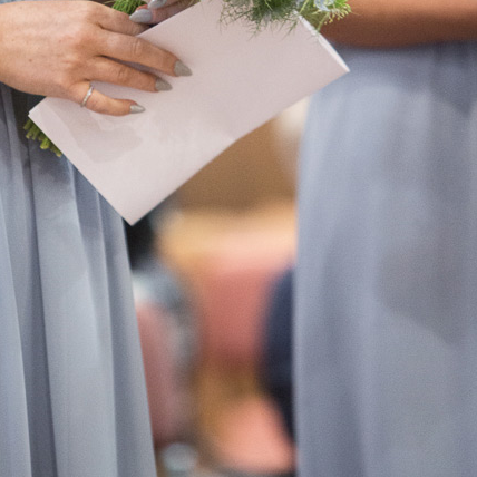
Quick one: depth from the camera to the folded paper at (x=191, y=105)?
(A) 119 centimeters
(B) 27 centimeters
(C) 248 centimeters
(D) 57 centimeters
A
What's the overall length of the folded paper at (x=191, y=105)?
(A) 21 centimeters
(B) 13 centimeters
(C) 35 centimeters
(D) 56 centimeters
A
